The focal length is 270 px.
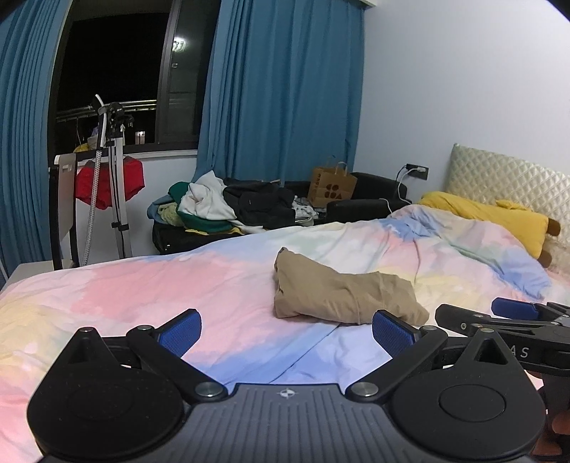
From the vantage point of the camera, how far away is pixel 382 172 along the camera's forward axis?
1904 millimetres

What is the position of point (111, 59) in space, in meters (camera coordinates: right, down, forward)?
(-1.242, -1.338, 1.203)

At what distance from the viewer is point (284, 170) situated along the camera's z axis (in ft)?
6.395

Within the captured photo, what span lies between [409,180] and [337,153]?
0.691 meters

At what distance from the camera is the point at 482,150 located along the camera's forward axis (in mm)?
1189

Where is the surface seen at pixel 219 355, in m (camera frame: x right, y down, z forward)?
(-0.109, 0.172, 0.395)

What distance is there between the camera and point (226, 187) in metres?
1.432

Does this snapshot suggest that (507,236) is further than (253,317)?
Yes

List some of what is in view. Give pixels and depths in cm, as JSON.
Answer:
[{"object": "tan garment", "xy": [341, 295], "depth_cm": 50.2}, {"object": "pastel bedspread", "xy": [142, 295], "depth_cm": 51.0}]

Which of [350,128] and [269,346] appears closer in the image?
[269,346]

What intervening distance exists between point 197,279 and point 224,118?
136.0 cm

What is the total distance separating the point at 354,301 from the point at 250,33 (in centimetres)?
185.1

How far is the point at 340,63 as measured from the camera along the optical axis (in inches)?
69.99

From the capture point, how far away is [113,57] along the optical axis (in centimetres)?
120.3

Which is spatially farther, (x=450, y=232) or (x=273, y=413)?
(x=450, y=232)

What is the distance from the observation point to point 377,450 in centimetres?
4.1

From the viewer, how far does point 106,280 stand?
52.2 centimetres

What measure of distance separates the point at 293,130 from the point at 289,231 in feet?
4.093
